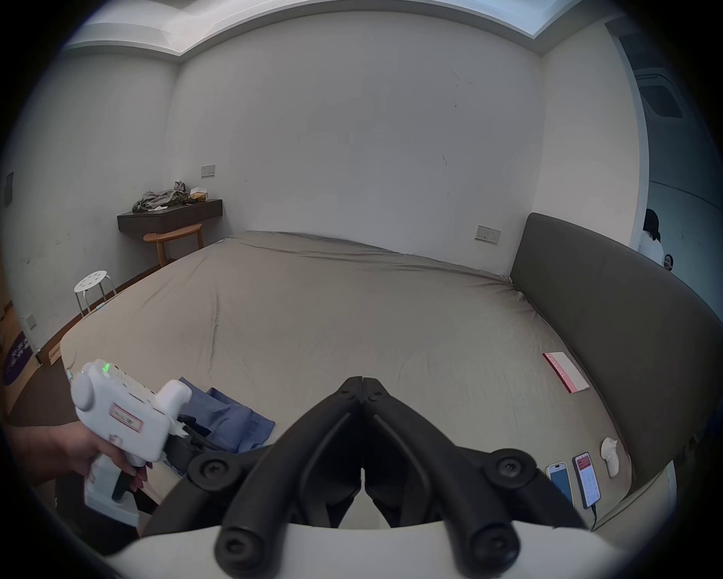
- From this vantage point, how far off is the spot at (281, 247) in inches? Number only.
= 46.9
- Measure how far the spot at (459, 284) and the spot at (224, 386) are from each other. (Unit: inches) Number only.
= 43.0
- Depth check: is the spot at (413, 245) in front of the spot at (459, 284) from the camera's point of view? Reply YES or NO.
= NO
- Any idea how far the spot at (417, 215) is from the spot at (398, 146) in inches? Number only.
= 18.0
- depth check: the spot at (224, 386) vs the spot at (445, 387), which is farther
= spot at (445, 387)
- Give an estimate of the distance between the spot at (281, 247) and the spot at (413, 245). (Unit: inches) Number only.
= 32.8
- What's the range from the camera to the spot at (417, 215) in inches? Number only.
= 50.5
